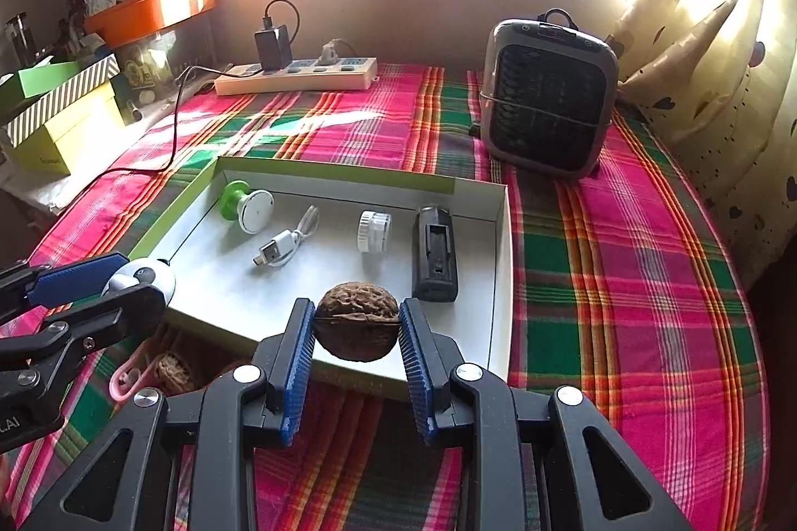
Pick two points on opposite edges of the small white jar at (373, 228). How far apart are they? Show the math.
Actual size ~ 2.7 cm
Opposite edges: (370, 253), (376, 211)
Apparent size = sqrt((376 - 370)**2 + (253 - 211)**2) = 42 px
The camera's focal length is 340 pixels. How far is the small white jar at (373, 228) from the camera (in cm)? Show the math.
Depth = focal length * actual size / apparent size = 340 * 2.7 / 42 = 21.9 cm
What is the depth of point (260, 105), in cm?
44.2
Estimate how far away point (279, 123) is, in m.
0.387
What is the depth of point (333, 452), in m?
0.143
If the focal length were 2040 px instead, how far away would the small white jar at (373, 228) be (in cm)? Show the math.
Depth = focal length * actual size / apparent size = 2040 * 2.7 / 42 = 131.1 cm
